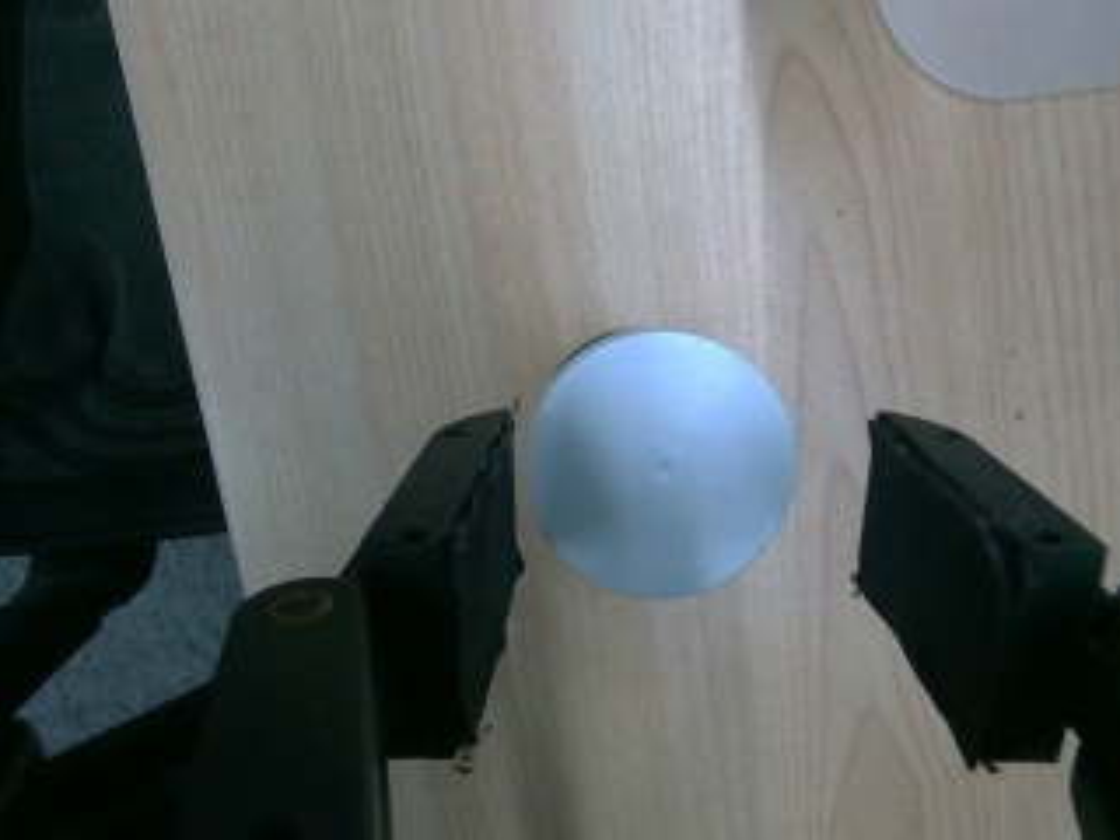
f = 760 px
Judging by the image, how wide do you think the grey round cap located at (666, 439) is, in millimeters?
About 39 mm.
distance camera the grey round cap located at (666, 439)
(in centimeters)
About 10.9 cm.
